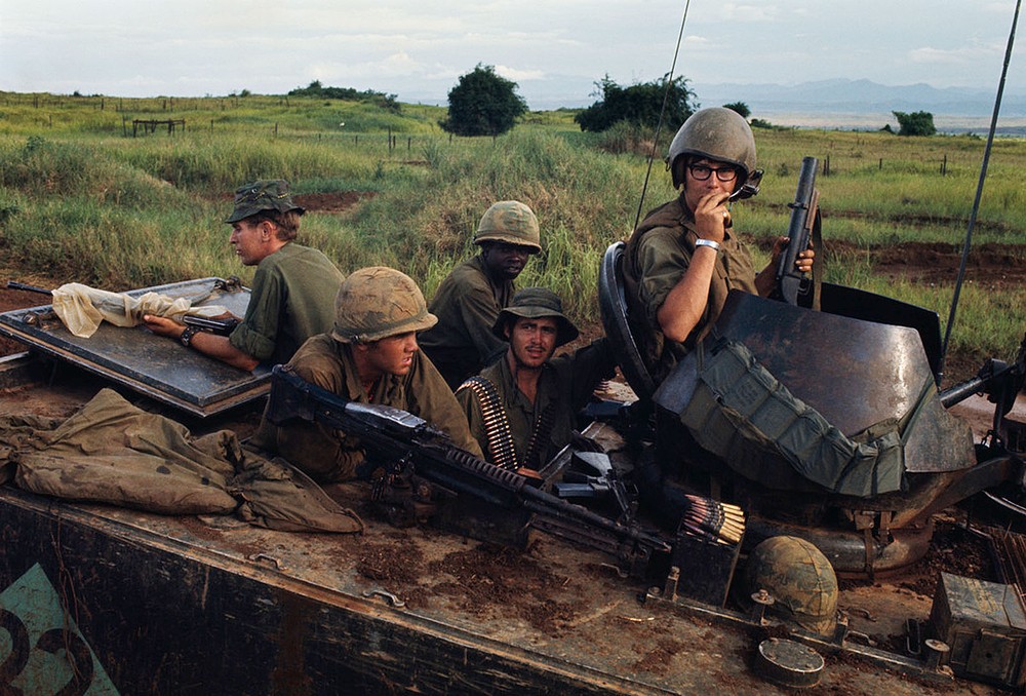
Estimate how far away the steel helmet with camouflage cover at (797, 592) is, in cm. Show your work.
Edges: (793, 536), (793, 623)
Real span ≈ 24.6 cm
Span in the image = 623 − 536 = 87 px
Focal length ≈ 990 px
Depth = focal length × real span ÷ span in the image = 990 × 24.6 ÷ 87 = 279.9 cm
